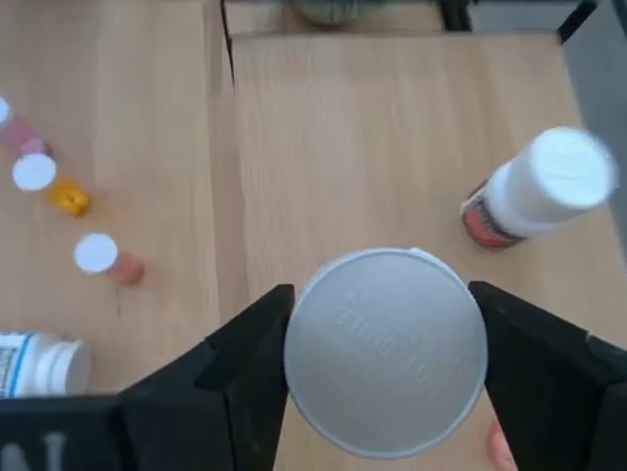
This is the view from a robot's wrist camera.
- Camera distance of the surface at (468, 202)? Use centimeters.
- Around 20.7 centimetres.
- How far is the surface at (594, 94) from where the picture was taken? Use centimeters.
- I'd say 125.3 centimetres.
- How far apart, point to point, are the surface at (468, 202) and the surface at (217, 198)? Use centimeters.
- About 21.9 centimetres, straight-line.
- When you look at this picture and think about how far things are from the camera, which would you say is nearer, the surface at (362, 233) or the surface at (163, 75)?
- The surface at (362, 233).
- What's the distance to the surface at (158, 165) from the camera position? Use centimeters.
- The depth is 36.3 centimetres.
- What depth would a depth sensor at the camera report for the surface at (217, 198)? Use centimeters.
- 35.9 centimetres from the camera.
